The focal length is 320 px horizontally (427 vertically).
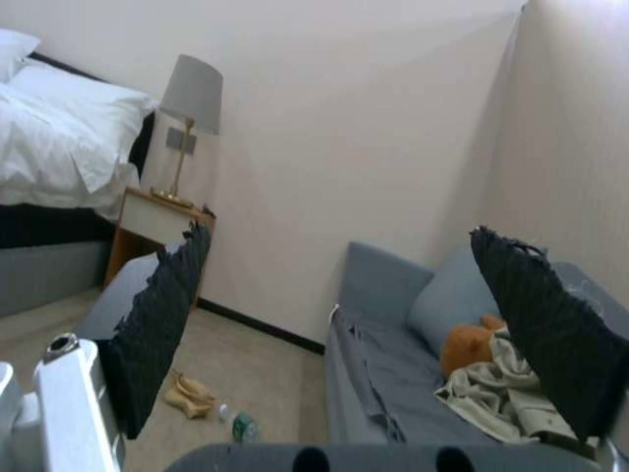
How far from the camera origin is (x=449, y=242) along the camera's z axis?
2.02 metres

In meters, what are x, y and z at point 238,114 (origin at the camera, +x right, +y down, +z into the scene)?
(-0.483, -0.583, 2.003)

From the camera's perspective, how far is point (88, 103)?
66.01 inches

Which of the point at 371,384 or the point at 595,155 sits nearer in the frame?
the point at 371,384

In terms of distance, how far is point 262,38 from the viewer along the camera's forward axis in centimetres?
199.5

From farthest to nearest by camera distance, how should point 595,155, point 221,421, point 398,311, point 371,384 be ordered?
1. point 398,311
2. point 595,155
3. point 221,421
4. point 371,384

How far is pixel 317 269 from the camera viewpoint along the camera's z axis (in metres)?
2.01

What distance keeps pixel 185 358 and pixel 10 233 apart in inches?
27.78

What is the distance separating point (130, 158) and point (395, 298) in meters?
1.67

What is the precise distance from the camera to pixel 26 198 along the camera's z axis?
42.90 inches

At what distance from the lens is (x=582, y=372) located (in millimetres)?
82

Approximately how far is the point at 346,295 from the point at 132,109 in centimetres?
147.9

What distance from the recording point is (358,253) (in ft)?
6.20

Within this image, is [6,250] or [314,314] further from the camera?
[314,314]

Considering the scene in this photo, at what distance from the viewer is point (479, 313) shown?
1236mm

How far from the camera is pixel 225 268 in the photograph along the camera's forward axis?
78.50 inches

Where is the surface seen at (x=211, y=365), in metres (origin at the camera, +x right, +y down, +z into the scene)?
(-0.455, 0.422, 1.398)

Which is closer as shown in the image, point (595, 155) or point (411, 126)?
point (595, 155)

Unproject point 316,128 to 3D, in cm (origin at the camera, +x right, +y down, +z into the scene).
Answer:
(0.9, -51.5, 200.9)

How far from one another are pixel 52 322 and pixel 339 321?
3.768ft

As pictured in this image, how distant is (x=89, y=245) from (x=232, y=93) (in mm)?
1027

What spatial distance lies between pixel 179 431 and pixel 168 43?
177.6 cm

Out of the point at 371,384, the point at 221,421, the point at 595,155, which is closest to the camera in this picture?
the point at 371,384
